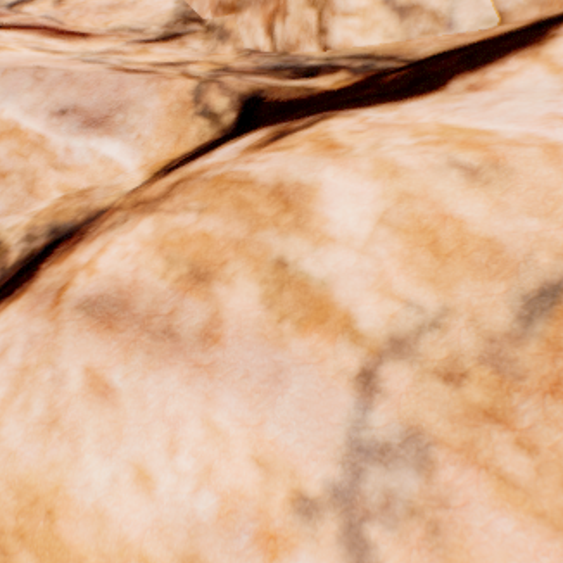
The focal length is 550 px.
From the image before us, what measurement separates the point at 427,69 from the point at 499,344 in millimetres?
2455

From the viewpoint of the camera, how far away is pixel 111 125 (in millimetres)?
4831

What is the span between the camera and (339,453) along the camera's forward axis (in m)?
2.55

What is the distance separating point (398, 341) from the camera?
2710 mm

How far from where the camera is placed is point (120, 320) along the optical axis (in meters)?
3.03

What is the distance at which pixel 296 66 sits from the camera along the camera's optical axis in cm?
521

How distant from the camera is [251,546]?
8.04ft

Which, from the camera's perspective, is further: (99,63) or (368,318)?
(99,63)

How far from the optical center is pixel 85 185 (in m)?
4.67

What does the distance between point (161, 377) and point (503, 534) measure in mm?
1532

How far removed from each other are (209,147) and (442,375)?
2.58 meters

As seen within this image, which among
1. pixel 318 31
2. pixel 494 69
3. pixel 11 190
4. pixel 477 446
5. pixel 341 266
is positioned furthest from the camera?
pixel 318 31

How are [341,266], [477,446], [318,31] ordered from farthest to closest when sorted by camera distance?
[318,31] > [341,266] > [477,446]

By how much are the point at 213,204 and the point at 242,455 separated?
142 cm

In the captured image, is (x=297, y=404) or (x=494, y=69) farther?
(x=494, y=69)

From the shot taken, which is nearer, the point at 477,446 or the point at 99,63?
the point at 477,446

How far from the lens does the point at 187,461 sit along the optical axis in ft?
8.65

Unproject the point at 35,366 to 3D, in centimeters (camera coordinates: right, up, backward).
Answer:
(-136, -46, -300)

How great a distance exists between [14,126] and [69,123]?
0.65 metres

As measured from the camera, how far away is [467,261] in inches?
108

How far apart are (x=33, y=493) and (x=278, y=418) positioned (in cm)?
123

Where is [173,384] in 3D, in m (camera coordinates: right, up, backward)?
(-0.55, -0.49, -2.81)

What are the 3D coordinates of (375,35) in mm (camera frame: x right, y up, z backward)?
(900, 2381, -5191)
